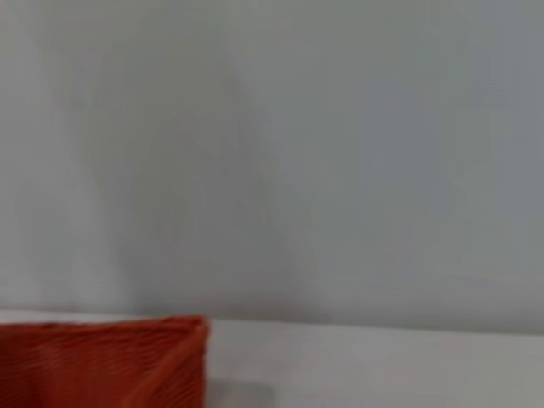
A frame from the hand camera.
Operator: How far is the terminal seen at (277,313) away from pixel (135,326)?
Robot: I can't tell, because I don't see any terminal.
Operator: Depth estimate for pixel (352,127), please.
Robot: The distance from the camera to pixel (352,127) is 526 mm.
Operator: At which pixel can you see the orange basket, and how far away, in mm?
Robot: (128,366), 477 mm
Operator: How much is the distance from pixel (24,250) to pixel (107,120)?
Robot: Pixel (24,250) and pixel (107,120) sit about 312 mm from each other.
